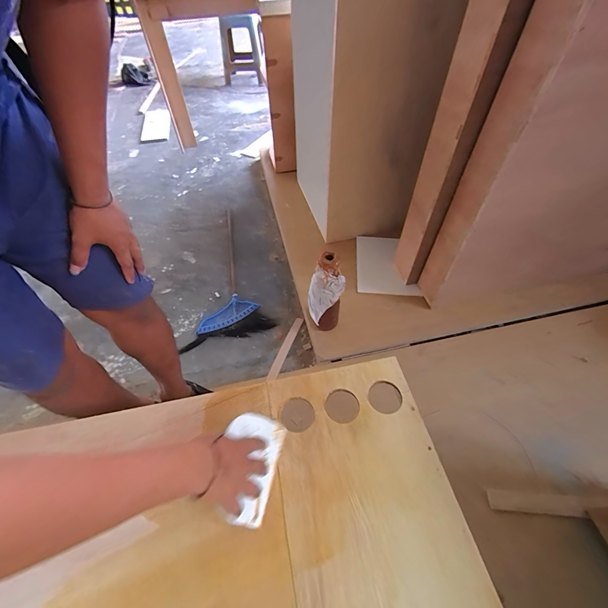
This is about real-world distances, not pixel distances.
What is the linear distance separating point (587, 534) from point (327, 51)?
197.5 cm

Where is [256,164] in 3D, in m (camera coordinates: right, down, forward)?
(-0.289, -0.847, 1.852)

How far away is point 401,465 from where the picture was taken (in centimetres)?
49.3

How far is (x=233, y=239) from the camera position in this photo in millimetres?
1458

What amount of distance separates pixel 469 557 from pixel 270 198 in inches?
62.12

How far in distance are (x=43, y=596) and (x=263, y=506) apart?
1.028 feet

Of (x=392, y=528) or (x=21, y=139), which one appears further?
(x=392, y=528)

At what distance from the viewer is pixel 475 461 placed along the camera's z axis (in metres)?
0.77

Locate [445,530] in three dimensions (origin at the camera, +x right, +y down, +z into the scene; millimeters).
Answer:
(205, 327, 441)

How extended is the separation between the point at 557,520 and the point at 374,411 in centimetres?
53.6

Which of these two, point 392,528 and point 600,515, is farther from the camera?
point 600,515

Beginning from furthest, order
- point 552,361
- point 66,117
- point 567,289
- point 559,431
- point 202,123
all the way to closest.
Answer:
1. point 202,123
2. point 567,289
3. point 552,361
4. point 559,431
5. point 66,117

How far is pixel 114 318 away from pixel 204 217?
1092mm

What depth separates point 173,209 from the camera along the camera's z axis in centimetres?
159.6

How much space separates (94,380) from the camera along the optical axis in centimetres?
61.7

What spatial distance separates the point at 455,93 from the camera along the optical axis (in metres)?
0.74

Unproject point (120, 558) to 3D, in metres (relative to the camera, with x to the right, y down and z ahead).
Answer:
(-0.266, 0.369, 0.443)

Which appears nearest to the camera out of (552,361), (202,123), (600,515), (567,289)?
(600,515)

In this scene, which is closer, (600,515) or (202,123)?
(600,515)

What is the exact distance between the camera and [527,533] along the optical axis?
2.209 ft

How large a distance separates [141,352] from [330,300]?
1.673 ft

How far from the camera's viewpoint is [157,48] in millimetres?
1352

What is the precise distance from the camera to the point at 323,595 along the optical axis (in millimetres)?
410
